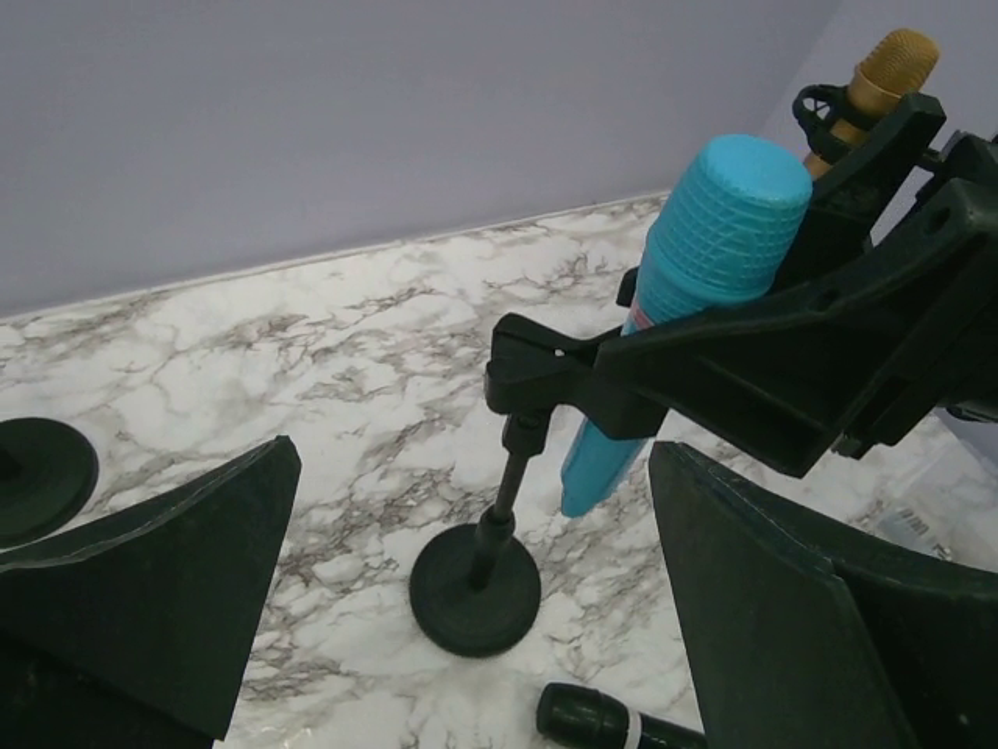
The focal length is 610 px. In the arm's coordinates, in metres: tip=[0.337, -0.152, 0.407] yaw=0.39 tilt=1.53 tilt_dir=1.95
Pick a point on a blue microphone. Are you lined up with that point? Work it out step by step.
Blue microphone: at (722, 233)
Where the gripper would land if lowered vertically: (386, 716)
Error right in the image ≈ 0.070 m
Error up in the image ≈ 0.072 m
Image right, in the arm's axes = (cos(yaw), sin(yaw)) = (cos(0.39), sin(0.39)) = (0.925, 0.380)
Image up, in the arm's axes = (-sin(yaw), cos(yaw)) = (-0.380, 0.925)
Move = error right * image right + error up * image up = 0.070 * (0.925, 0.380) + 0.072 * (-0.380, 0.925) = (0.037, 0.093) m
New position = tip + move = (0.337, -0.152) + (0.037, 0.093) = (0.374, -0.059) m
Length of the move = sqrt(0.037^2 + 0.093^2) = 0.100 m
Lined up (within 0.02 m)? 0.100 >= 0.02, so no
